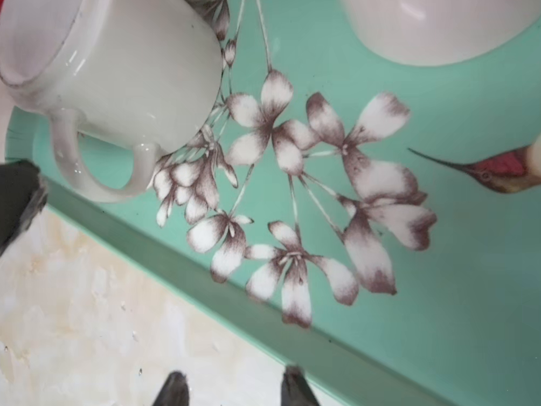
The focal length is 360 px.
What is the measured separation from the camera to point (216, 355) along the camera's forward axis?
18.1cm

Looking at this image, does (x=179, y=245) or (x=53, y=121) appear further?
(x=179, y=245)

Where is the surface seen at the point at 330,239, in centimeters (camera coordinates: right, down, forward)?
(2.5, 1.4, 16.2)

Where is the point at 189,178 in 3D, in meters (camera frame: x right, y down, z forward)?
(-0.047, -0.014, 0.202)

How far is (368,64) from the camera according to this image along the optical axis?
0.543 feet

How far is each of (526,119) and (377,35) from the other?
60 mm

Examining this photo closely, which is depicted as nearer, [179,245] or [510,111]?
[510,111]

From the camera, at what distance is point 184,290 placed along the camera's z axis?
0.174 m

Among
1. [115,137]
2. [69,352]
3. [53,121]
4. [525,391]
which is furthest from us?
[69,352]

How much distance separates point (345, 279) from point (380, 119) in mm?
65

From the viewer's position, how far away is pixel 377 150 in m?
0.159

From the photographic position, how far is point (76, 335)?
22.8cm

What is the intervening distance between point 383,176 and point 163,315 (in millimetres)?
134

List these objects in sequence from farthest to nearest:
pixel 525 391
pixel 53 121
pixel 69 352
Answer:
pixel 69 352, pixel 53 121, pixel 525 391

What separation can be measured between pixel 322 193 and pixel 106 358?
159mm

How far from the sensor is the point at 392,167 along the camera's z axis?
15.5cm

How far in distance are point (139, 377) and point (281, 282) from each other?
10.1 cm

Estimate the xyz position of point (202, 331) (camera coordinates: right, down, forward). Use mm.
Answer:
(-36, 61, 187)

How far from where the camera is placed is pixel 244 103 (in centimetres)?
19.2

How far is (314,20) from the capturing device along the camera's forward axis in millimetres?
181

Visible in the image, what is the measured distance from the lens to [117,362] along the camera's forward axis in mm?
208

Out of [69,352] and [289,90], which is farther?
[69,352]

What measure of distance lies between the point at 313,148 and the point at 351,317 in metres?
0.071
